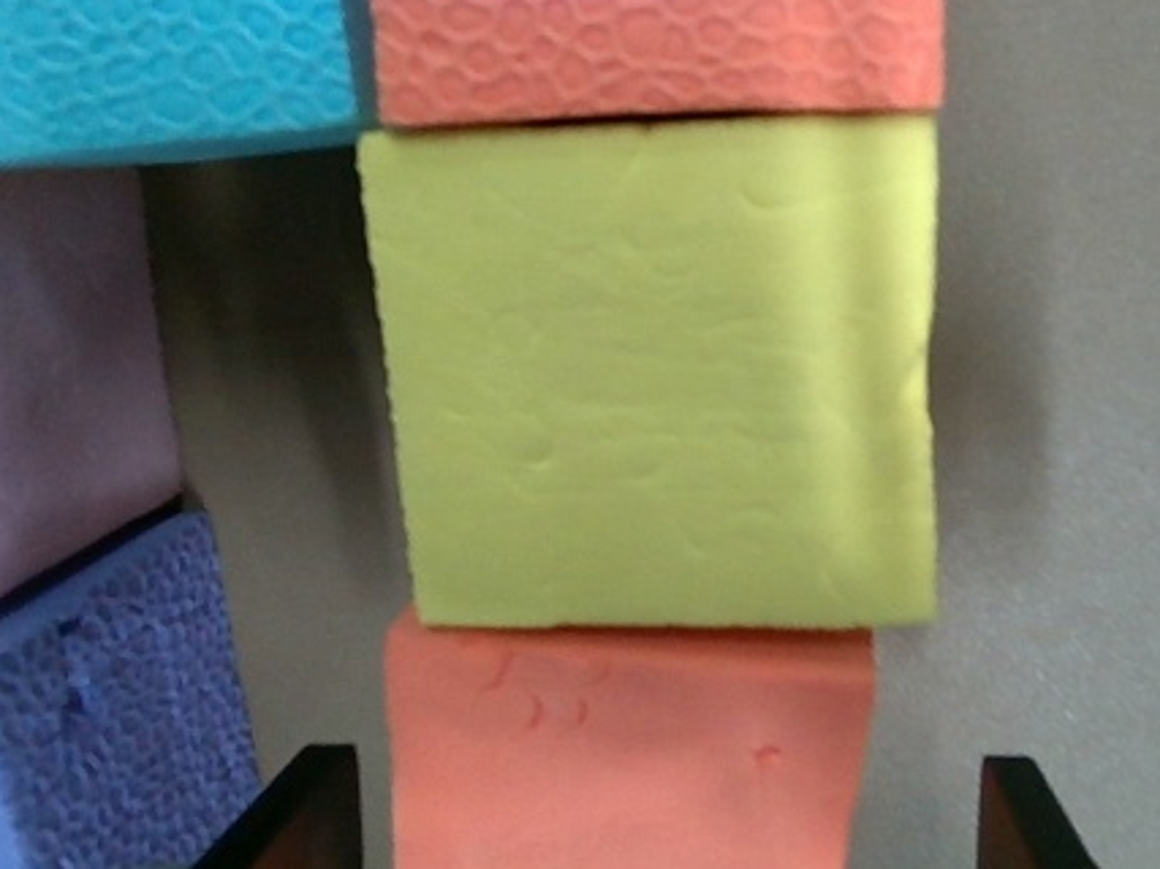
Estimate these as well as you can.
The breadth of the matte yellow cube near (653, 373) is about 5.9 cm.
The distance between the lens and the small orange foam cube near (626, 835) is 13.1 cm.
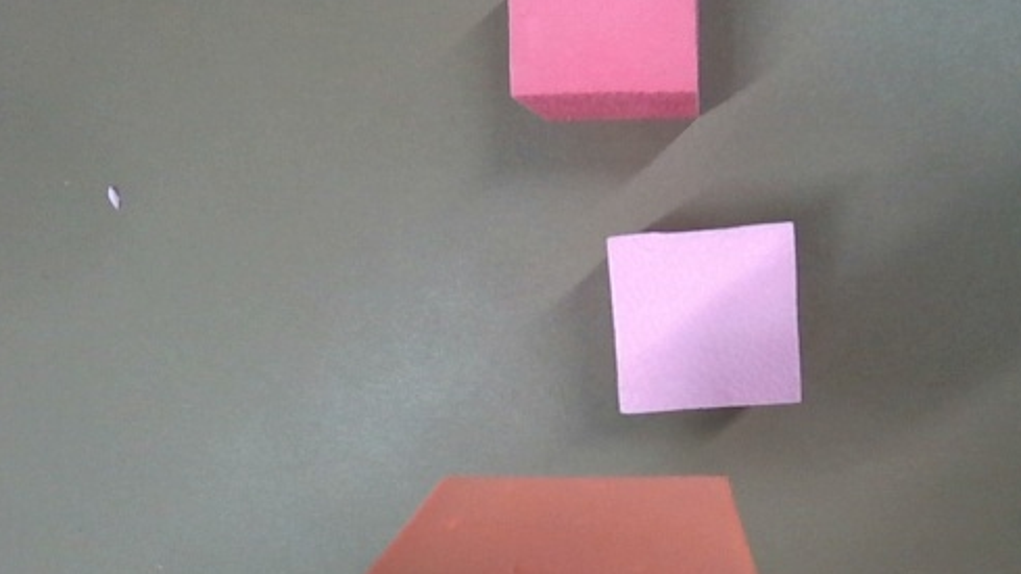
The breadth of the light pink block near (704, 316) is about 6.1 cm.
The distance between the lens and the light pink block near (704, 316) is 26.5 cm.
